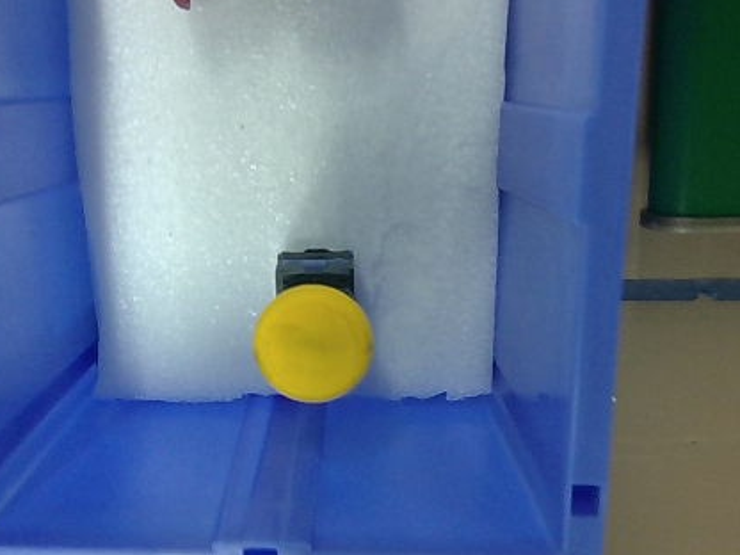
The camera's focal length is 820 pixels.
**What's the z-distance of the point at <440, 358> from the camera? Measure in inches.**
Roughly 13.3 inches.

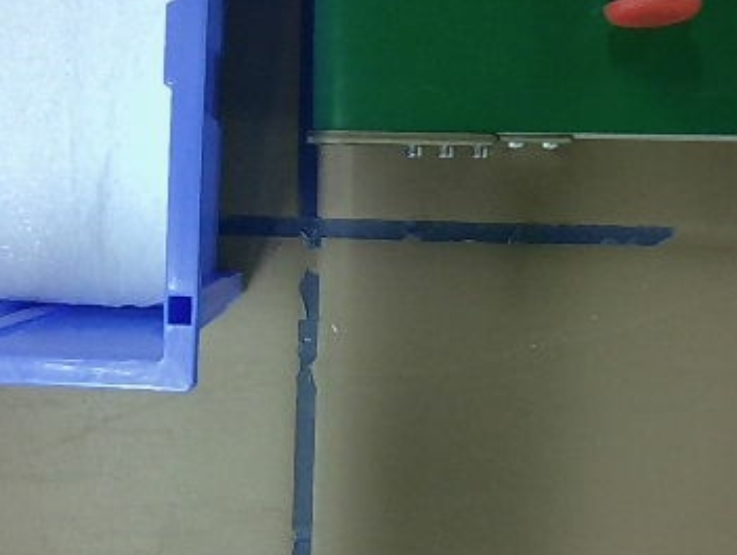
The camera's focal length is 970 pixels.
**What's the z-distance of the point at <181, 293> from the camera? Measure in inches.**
Roughly 13.7 inches.

